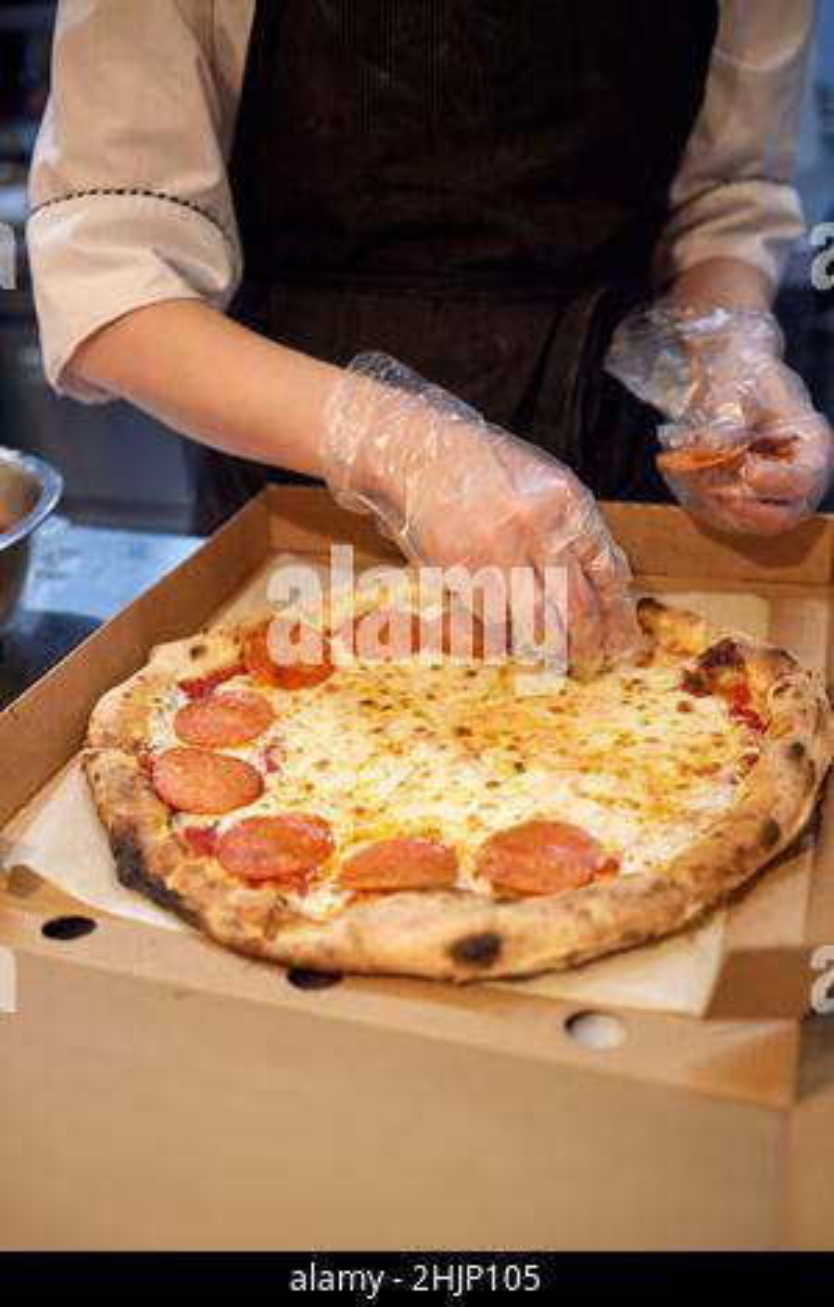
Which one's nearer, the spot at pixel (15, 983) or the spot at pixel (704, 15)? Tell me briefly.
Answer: Going with the spot at pixel (15, 983).
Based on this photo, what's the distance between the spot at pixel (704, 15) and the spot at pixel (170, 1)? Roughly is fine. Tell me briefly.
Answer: Just about 0.4 m.
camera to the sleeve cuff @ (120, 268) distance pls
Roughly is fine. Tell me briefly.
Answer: That's 1.3 m.
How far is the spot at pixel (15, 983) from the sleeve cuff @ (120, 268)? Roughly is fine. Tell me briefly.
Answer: Straight line: 0.5 m.
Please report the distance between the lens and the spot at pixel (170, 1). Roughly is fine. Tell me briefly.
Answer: Depth: 1.3 m.
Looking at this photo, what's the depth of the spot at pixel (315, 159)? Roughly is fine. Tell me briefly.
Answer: Approximately 1.4 m.
